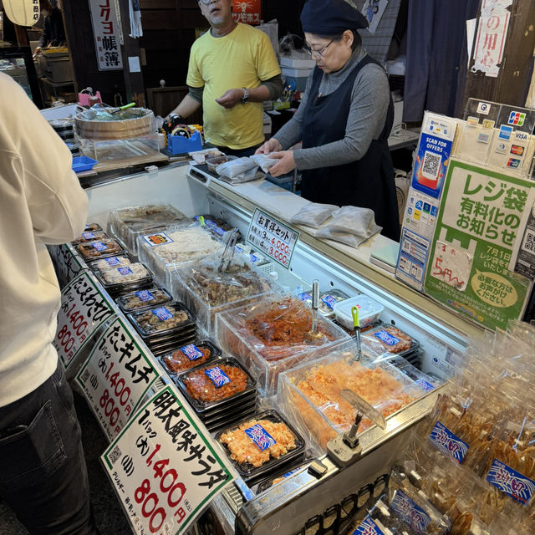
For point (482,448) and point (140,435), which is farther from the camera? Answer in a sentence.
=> Depth comparison of point (482,448) and point (140,435): the farther is point (140,435).
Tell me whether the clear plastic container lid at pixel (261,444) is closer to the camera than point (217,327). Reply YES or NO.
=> YES
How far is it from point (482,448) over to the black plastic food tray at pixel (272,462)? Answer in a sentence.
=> Taking depth into account, point (482,448) and the black plastic food tray at pixel (272,462) are 0.4 m apart.
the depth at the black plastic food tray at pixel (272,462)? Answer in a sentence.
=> Measured from the camera, the black plastic food tray at pixel (272,462) is 1.4 m away.
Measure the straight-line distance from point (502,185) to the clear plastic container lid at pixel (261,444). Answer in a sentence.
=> A straight line from point (502,185) to the clear plastic container lid at pixel (261,444) would be 0.8 m long.
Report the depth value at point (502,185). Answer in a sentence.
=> Looking through the camera, point (502,185) is about 1.4 m away.
